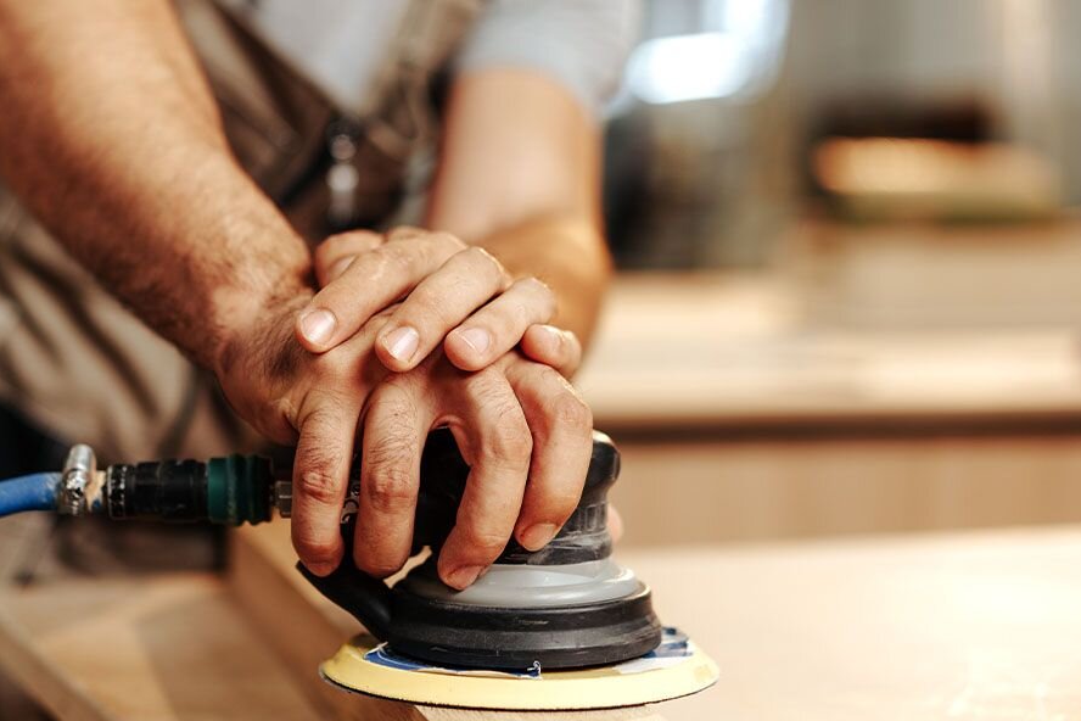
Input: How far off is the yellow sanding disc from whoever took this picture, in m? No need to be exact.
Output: 0.82 meters
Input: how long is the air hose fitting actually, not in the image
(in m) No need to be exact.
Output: 0.09 meters
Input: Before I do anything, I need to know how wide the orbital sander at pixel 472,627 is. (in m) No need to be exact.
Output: 0.12 meters
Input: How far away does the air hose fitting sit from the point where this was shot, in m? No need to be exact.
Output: 0.86 meters
